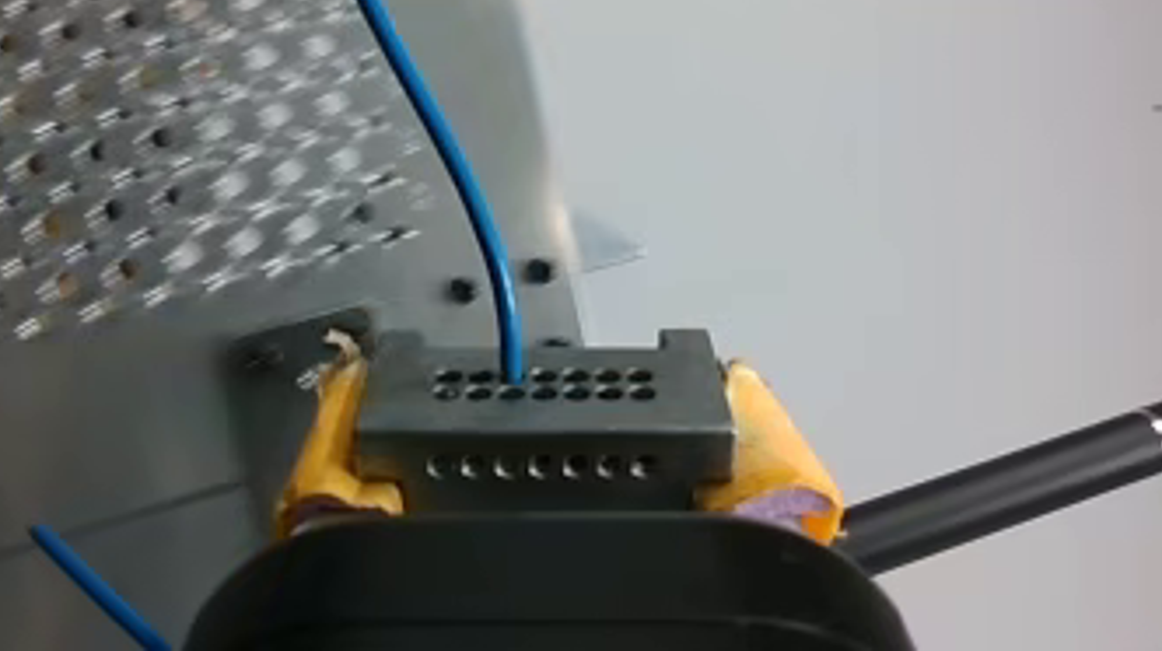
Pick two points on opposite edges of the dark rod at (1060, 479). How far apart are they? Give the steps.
Physical size ≈ 2.8 cm
Edges: (1048, 442), (1069, 505)
Size in the image = √((1069 - 1048)² + (505 - 442)²) = 66 px
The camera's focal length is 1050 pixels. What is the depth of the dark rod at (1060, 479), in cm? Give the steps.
Depth = focal length · physical size / size in the image = 1050 · 2.8 / 66 = 44.5 cm
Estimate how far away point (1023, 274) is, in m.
0.459
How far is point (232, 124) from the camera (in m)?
0.360
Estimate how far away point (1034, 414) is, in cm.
47.3
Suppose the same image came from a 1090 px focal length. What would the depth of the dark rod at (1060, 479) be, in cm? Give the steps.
Depth = focal length · physical size / size in the image = 1090 · 2.8 / 66 = 46.2 cm
